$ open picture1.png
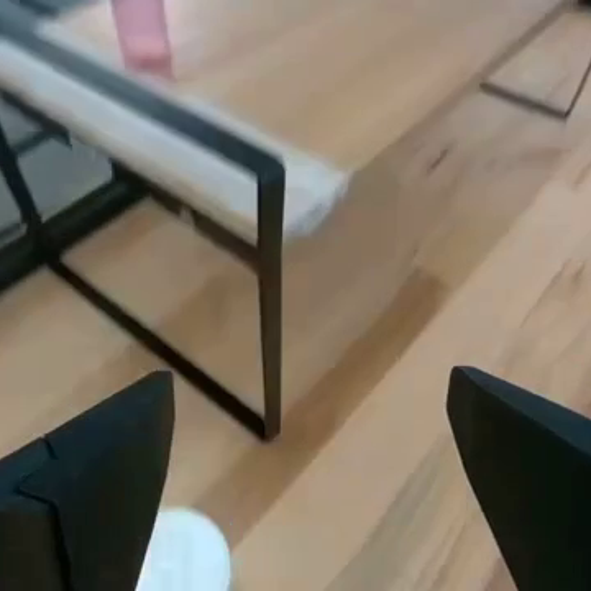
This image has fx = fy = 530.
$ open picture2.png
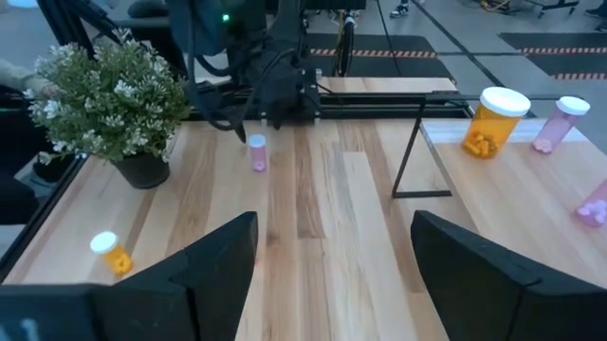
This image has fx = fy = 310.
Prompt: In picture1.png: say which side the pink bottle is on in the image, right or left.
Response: left

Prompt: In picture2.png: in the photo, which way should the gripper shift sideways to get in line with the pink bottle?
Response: right

